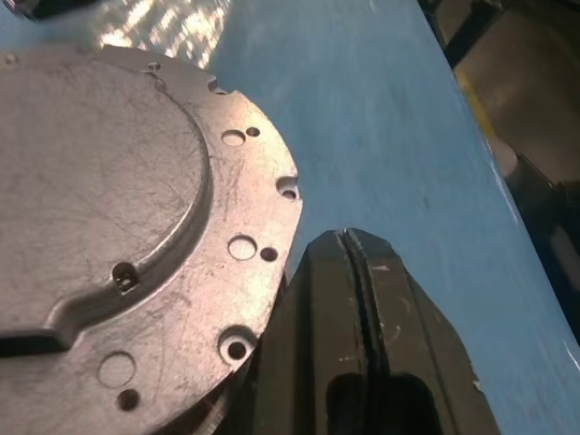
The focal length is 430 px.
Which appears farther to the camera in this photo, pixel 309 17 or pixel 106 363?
pixel 309 17

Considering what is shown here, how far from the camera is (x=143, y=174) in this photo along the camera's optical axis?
78mm

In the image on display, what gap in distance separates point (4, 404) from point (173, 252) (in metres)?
0.031

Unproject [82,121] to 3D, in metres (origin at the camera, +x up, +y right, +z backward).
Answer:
(0.019, -0.041, -0.082)

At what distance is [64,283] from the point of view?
0.064 meters

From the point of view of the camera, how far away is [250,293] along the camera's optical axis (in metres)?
0.073

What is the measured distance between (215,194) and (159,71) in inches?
1.65

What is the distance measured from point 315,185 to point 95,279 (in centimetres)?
10.3

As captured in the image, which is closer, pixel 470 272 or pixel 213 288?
pixel 213 288

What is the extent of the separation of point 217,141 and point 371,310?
0.051 metres

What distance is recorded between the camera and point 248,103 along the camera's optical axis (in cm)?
10.3

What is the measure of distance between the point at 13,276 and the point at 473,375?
7.0 cm

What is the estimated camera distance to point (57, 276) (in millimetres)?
64

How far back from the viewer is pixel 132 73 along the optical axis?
0.096m

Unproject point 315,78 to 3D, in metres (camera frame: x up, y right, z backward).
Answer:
(0.064, 0.012, -0.193)

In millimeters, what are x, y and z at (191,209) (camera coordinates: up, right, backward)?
(1, -18, -77)

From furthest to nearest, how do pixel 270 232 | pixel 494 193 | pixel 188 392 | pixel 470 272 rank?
pixel 494 193 → pixel 470 272 → pixel 270 232 → pixel 188 392

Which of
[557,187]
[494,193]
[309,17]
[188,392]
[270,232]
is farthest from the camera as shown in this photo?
[557,187]

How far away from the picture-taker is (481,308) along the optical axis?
0.493ft

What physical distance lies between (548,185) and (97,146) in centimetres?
33.5

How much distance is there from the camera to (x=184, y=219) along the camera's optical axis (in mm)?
75

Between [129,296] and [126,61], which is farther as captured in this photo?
[126,61]

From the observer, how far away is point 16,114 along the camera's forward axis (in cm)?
8.1
